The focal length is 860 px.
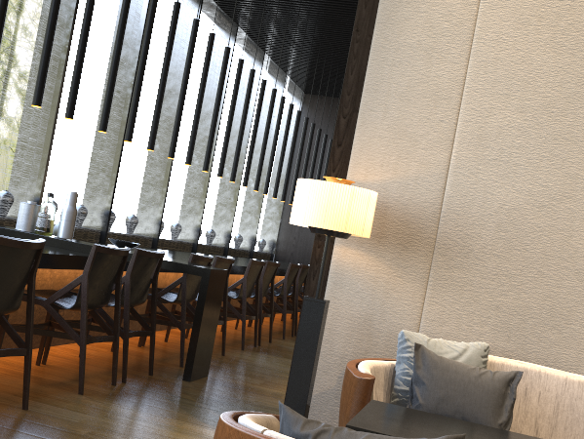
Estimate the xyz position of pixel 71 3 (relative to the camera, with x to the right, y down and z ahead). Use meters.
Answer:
(-2.03, -1.99, 7.90)

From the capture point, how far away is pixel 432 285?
4.14m

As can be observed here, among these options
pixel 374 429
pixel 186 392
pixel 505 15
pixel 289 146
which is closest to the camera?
pixel 374 429

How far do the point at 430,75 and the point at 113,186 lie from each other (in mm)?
5724

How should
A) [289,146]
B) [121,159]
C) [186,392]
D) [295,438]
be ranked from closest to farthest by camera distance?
[295,438], [186,392], [121,159], [289,146]

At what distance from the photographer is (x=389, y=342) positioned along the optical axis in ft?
13.7

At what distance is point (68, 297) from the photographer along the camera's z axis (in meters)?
5.12

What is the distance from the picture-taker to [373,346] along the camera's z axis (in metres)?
4.18

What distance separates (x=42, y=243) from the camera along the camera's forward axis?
404 cm

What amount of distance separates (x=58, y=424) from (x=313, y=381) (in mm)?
1195

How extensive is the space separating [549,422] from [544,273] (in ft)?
2.25

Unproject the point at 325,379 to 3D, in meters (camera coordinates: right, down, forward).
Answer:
(0.16, 0.78, 4.23)

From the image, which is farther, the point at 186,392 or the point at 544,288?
the point at 186,392

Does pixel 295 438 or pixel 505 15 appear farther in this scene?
pixel 505 15

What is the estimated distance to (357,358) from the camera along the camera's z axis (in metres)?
4.20

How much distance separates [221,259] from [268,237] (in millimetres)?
9779

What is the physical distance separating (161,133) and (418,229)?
6.75m

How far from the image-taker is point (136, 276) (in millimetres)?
5366

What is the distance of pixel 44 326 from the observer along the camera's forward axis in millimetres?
5068

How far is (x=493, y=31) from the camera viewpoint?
164 inches

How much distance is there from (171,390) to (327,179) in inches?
79.0

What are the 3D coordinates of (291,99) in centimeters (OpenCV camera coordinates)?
(-2, -230, 1672)
